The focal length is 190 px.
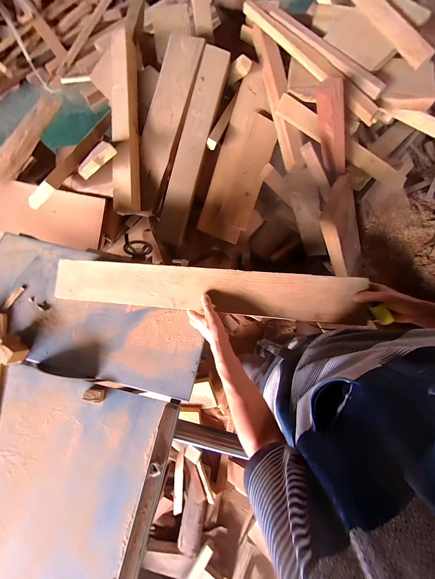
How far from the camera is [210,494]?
1.032m

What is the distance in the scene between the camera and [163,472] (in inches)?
21.88

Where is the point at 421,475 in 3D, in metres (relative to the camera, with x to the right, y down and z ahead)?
(0.146, 0.133, 0.137)

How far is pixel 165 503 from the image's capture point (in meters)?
1.011

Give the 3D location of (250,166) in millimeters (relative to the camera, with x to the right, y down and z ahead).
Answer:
(173, -643, 1000)

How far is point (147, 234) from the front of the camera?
1.177 meters

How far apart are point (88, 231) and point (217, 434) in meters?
1.219

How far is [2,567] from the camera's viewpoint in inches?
19.93

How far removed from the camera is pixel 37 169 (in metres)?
1.253

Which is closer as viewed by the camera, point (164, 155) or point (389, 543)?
point (389, 543)

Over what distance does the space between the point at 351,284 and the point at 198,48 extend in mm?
1248

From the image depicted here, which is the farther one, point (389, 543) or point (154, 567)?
point (154, 567)

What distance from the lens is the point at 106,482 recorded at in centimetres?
54.8

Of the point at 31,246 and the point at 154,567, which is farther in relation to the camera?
the point at 154,567

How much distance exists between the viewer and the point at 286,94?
846 millimetres

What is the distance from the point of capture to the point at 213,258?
50.12 inches

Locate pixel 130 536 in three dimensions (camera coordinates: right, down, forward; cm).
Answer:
(-23.5, 66.8, 51.7)

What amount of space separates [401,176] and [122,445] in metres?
1.781

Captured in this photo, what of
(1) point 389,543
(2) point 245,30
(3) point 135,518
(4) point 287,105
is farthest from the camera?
(2) point 245,30

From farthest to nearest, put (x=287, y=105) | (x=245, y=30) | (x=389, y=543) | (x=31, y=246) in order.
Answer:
(x=245, y=30) > (x=287, y=105) > (x=31, y=246) > (x=389, y=543)

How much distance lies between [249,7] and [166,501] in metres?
2.521

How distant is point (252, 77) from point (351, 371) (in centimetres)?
135.0

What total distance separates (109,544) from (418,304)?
999 millimetres
